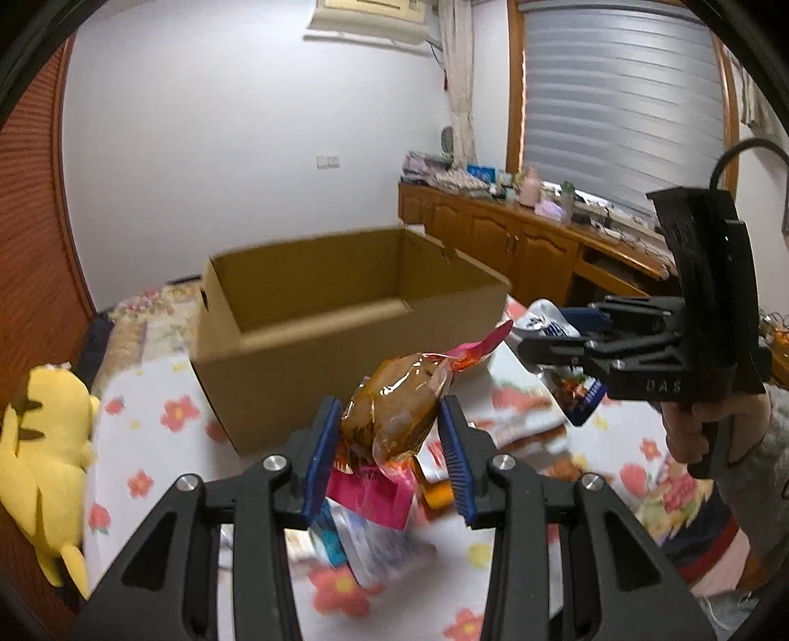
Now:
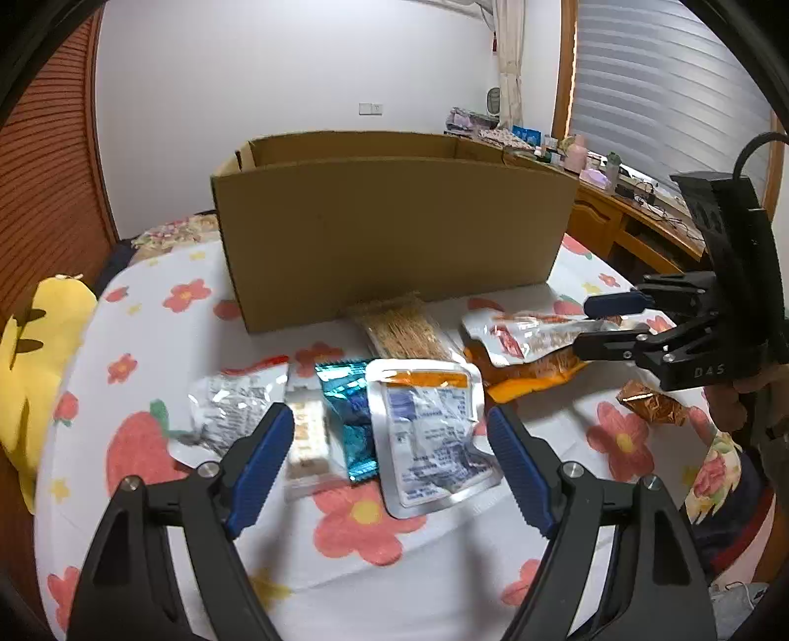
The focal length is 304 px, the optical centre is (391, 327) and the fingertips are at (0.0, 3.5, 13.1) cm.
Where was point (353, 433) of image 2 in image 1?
[329, 537]
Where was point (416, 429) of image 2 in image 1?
[369, 534]
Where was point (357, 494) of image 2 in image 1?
[337, 574]
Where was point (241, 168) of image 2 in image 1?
[213, 323]
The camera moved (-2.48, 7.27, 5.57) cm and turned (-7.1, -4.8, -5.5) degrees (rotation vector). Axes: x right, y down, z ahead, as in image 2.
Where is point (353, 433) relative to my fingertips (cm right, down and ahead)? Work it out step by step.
Match in image 1: (329, 537)
Lens distortion: too large to triangulate
Estimated depth ~ 15.1 cm
Right of the camera ~ -2.0 cm
Down from the camera ~ 5.5 cm
From the fingertips = (right, down, depth) - fingertips = (-2.0, 5.5, 15.1) - (0.0, 3.5, 13.1) = (-2.0, 2.0, 2.0) cm
Between the fingers? no
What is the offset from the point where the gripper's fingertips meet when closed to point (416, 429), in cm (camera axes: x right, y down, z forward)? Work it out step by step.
Match in image 1: (369, 534)
Lens distortion: too large to triangulate
Estimated depth ~ 14.4 cm
Right of the camera ~ 1.2 cm
Down from the camera ~ 5.0 cm
From the fingertips = (right, down, depth) - fingertips = (1.2, 5.0, 14.4) - (0.0, 3.5, 13.1) = (1.2, 1.5, 1.3) cm
Between the fingers? no
